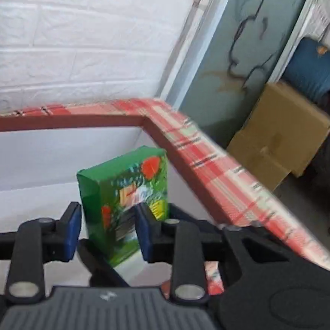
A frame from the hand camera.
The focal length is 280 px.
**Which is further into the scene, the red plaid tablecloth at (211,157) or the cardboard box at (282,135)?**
the cardboard box

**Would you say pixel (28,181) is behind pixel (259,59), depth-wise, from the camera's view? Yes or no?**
no

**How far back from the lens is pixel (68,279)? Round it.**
23 centimetres

